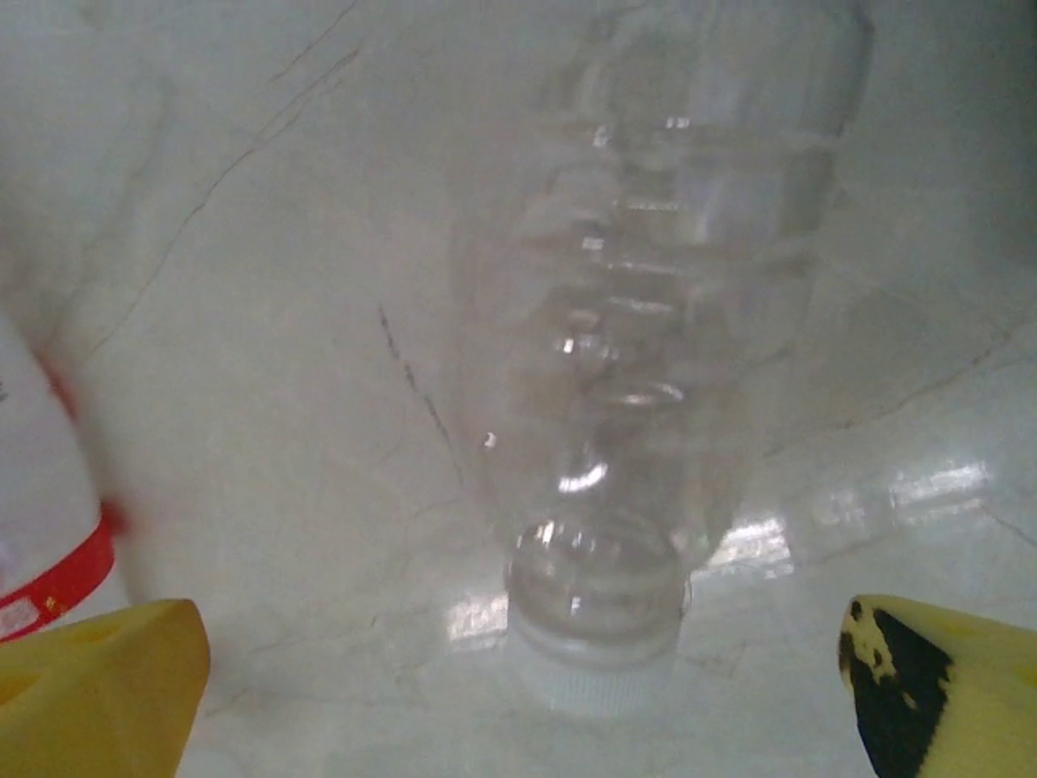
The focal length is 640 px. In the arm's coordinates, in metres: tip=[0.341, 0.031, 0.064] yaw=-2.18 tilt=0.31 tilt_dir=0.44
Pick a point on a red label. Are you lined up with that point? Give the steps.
Red label: at (70, 582)
Going straight down, the gripper lands at: (581, 484)
Offset right in the picture ≈ -0.130 m
Offset up in the picture ≈ -0.034 m
Picture right, in the arm's axes = (cos(yaw), sin(yaw)) = (cos(-2.18), sin(-2.18)) = (-0.572, -0.820)
Picture up, in the arm's axes = (-sin(yaw), cos(yaw)) = (0.820, -0.572)
Move = offset right × picture right + offset up × picture up = -0.130 × (-0.572, -0.820) + (-0.034) × (0.820, -0.572) = (0.046, 0.126) m
Target = tip + move = (0.341, 0.031) + (0.046, 0.126) = (0.387, 0.157) m
Length of the move = √(0.046² + 0.126²) = 0.134 m
Lined up (within 0.02 m)? 0.134 ≥ 0.02, so no
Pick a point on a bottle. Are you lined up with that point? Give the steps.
Bottle: at (642, 209)
Going straight down, the gripper lands at: (581, 484)
Offset right in the picture ≈ 0.011 m
Offset up in the picture ≈ 0.058 m
Picture right, in the arm's axes = (cos(yaw), sin(yaw)) = (cos(-2.18), sin(-2.18)) = (-0.572, -0.820)
Picture up, in the arm's axes = (-sin(yaw), cos(yaw)) = (0.820, -0.572)
Move = offset right × picture right + offset up × picture up = 0.011 × (-0.572, -0.820) + 0.058 × (0.820, -0.572) = (0.041, -0.042) m
Target = tip + move = (0.341, 0.031) + (0.041, -0.042) = (0.382, -0.011) m
Length of the move = √(0.041² + (-0.042)²) = 0.059 m
Lined up (within 0.02 m)? 0.059 ≥ 0.02, so no
